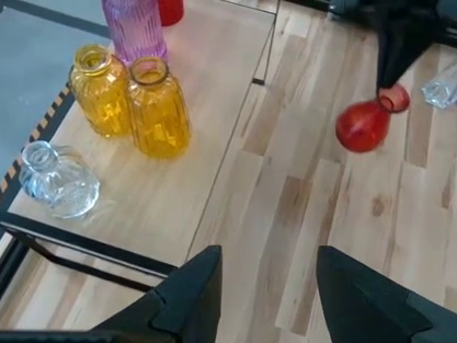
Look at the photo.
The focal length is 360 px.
Getting the TCP in line with the red vase at x=365, y=116 takes 14 centimetres to the right and 0 centimetres up.
Right now, the yellow vase at x=160, y=133 is 29 centimetres from the gripper tips.
